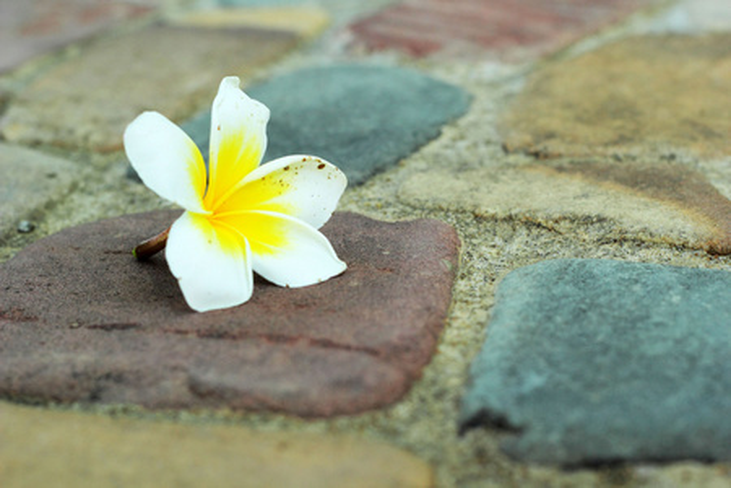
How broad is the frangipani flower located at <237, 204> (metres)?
Maybe 0.064m.
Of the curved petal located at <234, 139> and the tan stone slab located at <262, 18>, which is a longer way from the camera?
The tan stone slab is farther.
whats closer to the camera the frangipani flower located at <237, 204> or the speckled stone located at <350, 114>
Pretty sure it's the frangipani flower.
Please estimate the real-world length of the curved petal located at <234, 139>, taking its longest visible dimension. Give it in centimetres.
I'd say 3.7cm.
